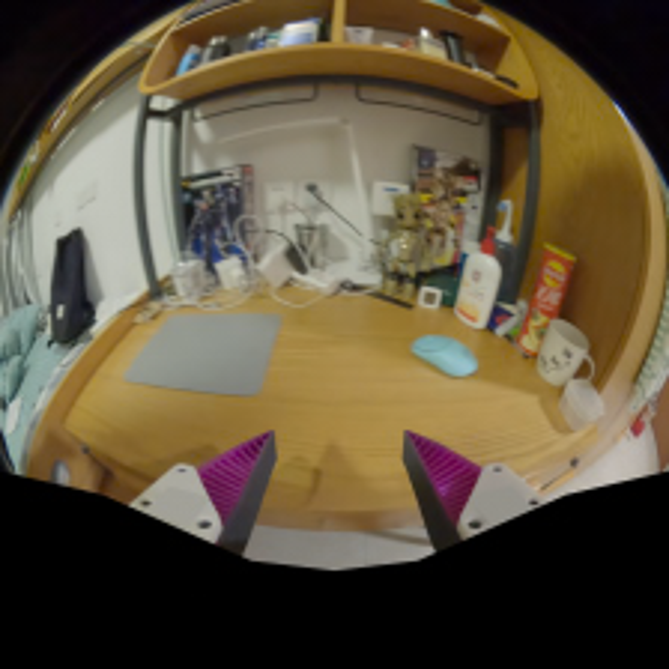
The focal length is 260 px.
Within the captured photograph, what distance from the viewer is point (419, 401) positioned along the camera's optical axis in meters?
0.33

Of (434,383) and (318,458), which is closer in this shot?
(318,458)

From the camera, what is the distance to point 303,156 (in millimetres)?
557

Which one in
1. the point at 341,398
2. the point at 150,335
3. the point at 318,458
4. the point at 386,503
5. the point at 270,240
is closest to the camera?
the point at 386,503

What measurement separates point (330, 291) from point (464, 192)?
42.7cm

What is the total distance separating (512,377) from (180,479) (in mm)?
451

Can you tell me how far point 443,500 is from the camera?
0.258ft

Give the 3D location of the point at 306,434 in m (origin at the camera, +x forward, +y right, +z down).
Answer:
(0.285, -0.033, 0.116)

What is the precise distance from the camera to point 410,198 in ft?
1.67

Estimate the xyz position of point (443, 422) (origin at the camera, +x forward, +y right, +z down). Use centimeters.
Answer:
(29.6, 13.6, 11.2)

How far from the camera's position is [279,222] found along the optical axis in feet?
2.15

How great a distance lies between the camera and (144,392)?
0.32 m

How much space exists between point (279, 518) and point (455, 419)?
24.1 centimetres

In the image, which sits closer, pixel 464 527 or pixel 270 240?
pixel 464 527

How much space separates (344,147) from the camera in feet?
1.78

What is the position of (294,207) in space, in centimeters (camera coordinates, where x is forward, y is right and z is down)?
(63.1, -10.8, -33.4)

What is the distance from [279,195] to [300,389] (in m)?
0.52

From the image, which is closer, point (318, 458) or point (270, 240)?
point (318, 458)

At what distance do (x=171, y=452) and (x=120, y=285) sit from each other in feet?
2.96

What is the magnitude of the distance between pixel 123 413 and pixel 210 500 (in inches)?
13.29

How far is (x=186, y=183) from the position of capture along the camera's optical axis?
0.51m

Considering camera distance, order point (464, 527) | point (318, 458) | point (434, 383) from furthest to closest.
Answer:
point (434, 383)
point (318, 458)
point (464, 527)

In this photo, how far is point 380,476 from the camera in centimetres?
23.9
